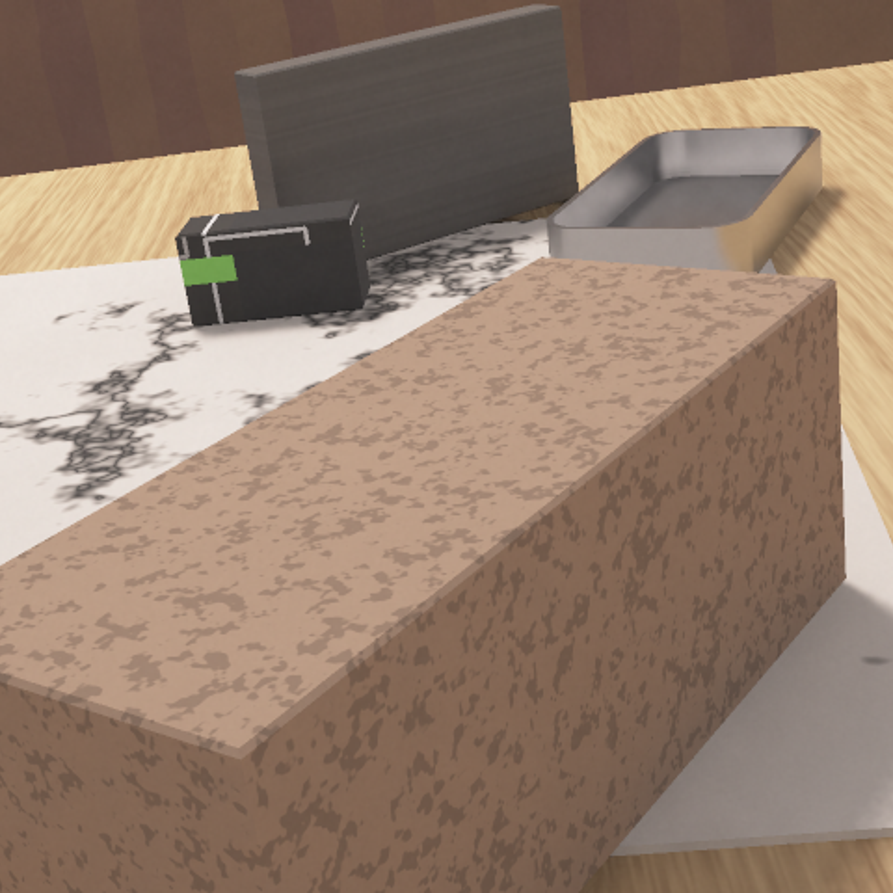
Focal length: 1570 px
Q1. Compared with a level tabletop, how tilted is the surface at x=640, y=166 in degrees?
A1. roughly 90 degrees

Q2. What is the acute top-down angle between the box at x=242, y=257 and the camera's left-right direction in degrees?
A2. roughly 3 degrees

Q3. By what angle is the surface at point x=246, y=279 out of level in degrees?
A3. roughly 90 degrees

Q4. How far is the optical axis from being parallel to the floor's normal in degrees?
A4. roughly 67 degrees

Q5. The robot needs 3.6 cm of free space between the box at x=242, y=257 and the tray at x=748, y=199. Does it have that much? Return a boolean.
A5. true

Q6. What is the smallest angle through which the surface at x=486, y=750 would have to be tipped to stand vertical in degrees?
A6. roughly 0 degrees

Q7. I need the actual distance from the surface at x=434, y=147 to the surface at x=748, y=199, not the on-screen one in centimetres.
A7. roughly 12.1 cm

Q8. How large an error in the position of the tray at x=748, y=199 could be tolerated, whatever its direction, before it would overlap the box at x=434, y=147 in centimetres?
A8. roughly 2.6 cm

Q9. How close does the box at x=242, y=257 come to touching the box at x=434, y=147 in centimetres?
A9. roughly 1.6 cm

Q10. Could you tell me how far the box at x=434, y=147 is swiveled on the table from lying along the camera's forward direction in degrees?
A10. roughly 60 degrees

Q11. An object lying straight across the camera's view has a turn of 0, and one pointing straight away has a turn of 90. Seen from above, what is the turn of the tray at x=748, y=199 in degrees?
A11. roughly 66 degrees

